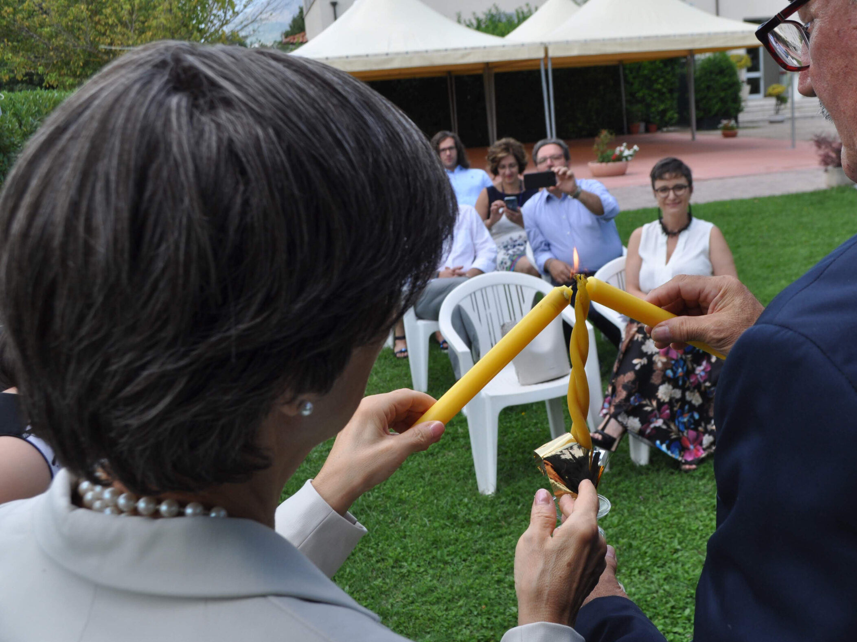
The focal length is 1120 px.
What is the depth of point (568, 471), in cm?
170.7
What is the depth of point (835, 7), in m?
1.46
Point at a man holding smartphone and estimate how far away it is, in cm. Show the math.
Position in the image: (572, 224)
Edges: (547, 138), (616, 345)
Size in pixels = sqrt((616 - 547)^2 + (345 - 138)^2) = 218 px
Real size ≈ 88.5 cm
Distance = focal length * real size / size in pixels = 1120 * 88.5 / 218 = 454.7 cm
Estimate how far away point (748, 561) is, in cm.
135.0
